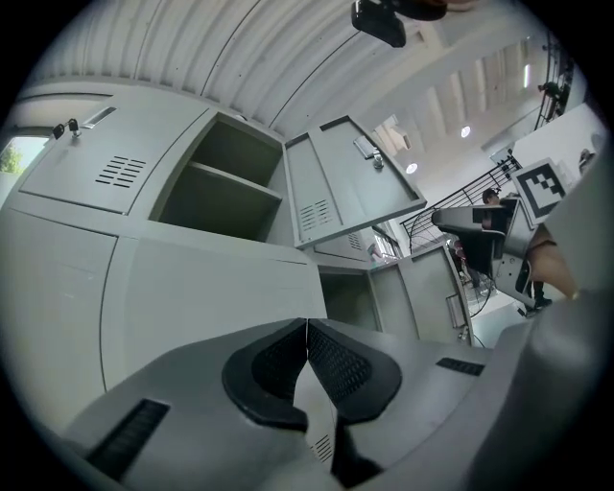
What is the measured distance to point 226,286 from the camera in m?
0.165

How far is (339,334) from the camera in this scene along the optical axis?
77 mm

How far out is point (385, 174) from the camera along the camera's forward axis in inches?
10.52

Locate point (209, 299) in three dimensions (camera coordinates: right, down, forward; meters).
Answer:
(-0.115, 0.061, 0.144)

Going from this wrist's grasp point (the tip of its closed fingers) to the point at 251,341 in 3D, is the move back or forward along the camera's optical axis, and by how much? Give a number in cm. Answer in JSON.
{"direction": "back", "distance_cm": 4.5}

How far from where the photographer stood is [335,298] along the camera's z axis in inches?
21.44

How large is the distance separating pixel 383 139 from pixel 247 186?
484.9 centimetres

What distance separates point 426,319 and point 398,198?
0.357m

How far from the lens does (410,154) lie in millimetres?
3652

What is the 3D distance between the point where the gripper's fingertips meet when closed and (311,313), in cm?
13.2

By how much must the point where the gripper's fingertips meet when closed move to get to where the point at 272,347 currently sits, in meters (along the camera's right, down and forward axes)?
(-0.027, 0.000, -0.043)

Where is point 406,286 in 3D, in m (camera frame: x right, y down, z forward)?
(0.295, 0.119, 0.382)

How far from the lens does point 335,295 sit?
54.8 cm

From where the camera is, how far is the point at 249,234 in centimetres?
50.3

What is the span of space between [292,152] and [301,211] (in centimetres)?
26.4

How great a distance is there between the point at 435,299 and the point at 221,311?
1.652 feet

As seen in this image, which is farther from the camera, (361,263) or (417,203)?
(361,263)

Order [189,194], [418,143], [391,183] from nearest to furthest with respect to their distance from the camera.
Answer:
[391,183] → [189,194] → [418,143]

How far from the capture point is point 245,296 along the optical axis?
17.4 cm

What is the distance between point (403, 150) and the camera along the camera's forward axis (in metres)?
3.555

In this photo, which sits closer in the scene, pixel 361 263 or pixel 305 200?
pixel 305 200

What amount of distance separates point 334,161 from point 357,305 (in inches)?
18.05

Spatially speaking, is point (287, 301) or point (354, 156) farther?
point (354, 156)

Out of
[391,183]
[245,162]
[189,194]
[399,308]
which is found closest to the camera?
[391,183]

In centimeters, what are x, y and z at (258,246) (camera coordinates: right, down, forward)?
(-7.8, 0.0, 22.0)

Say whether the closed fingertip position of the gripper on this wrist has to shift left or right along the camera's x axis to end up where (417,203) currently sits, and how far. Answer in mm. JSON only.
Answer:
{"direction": "right", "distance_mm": 181}

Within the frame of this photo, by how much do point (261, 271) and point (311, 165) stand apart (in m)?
0.318
